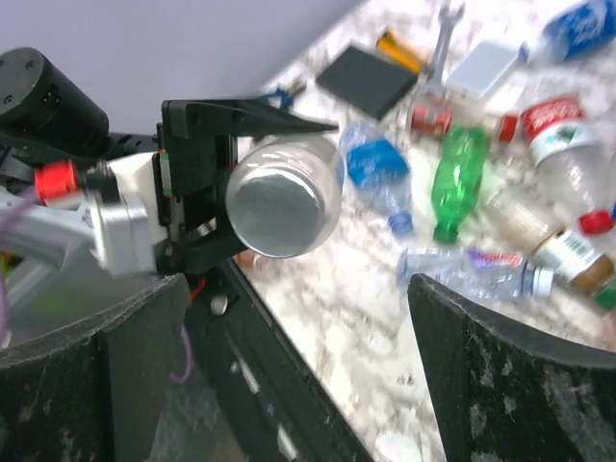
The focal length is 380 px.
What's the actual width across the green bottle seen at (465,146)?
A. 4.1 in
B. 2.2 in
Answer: B. 2.2 in
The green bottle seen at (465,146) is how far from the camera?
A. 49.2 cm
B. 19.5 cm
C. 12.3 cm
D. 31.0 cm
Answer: A. 49.2 cm
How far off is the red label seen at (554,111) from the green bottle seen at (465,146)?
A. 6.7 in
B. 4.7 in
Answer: B. 4.7 in
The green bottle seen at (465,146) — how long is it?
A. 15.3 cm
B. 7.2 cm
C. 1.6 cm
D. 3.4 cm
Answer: A. 15.3 cm
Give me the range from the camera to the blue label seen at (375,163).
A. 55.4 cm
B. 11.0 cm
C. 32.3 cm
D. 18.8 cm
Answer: A. 55.4 cm
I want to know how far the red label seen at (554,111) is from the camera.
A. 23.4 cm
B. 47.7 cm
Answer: B. 47.7 cm
